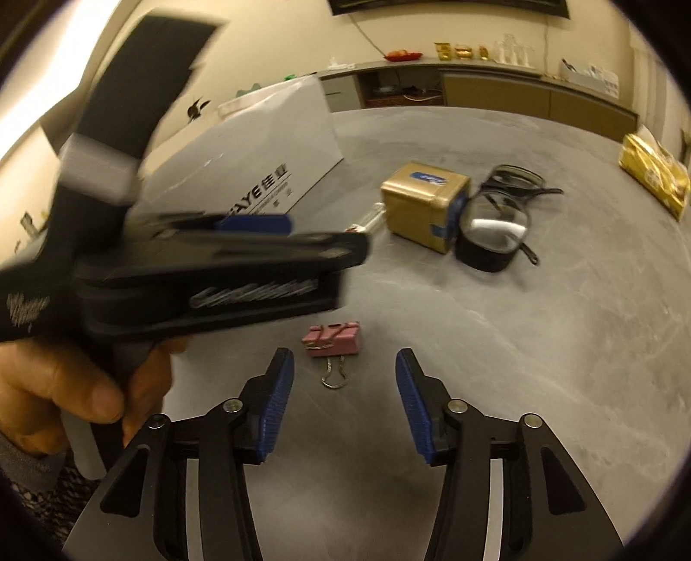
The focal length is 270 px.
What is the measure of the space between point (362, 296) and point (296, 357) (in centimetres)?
6.1

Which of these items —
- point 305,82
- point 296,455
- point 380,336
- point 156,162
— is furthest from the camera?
point 156,162

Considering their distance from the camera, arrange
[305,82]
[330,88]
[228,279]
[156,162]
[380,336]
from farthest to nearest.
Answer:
[330,88], [156,162], [305,82], [380,336], [228,279]

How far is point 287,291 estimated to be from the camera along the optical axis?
78 mm

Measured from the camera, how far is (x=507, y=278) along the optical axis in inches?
6.26

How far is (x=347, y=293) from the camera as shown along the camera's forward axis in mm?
189

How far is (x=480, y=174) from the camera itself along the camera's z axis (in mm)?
237

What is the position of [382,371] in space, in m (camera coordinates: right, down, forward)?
(0.024, 0.050, 0.147)

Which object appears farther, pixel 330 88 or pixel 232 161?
pixel 330 88

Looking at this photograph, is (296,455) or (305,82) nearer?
(296,455)

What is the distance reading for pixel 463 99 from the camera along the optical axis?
1.017 metres

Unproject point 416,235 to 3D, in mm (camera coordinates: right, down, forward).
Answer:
(56, -37, 190)

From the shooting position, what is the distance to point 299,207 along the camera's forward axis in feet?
0.909

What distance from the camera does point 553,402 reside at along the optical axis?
10.3 cm

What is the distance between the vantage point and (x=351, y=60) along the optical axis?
131.3 cm

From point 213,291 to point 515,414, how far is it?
15.0cm

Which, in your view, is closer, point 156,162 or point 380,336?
point 380,336

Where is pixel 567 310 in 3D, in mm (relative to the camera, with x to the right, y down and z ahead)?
(151, 16, 130)

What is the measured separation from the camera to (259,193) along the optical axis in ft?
0.762

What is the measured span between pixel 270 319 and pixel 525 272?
173 mm

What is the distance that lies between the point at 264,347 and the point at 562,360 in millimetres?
197

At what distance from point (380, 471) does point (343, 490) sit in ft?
0.074

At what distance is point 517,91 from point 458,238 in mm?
1369
